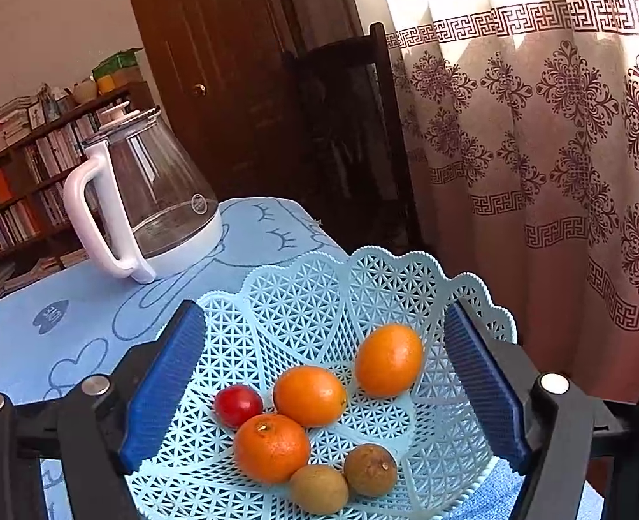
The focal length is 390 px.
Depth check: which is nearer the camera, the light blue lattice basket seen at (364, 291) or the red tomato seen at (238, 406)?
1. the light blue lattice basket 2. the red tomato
2
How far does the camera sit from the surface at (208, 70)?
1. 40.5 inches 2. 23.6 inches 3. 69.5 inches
3
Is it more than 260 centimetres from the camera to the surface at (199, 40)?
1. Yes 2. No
2
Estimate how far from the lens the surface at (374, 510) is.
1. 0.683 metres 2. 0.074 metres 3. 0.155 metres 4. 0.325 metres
3
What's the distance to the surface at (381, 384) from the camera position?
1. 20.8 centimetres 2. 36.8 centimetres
1
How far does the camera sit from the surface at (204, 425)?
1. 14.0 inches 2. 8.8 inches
2
